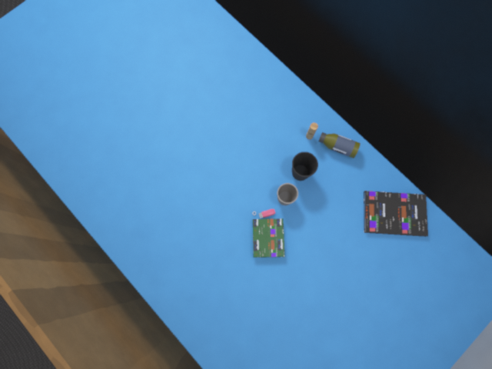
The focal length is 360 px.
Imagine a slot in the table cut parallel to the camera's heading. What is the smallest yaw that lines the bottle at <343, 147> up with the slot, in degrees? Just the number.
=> 67
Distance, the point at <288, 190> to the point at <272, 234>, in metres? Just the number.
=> 0.136
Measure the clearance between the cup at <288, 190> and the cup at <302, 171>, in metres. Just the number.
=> 0.027
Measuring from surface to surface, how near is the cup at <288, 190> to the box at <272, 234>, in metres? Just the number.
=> 0.038
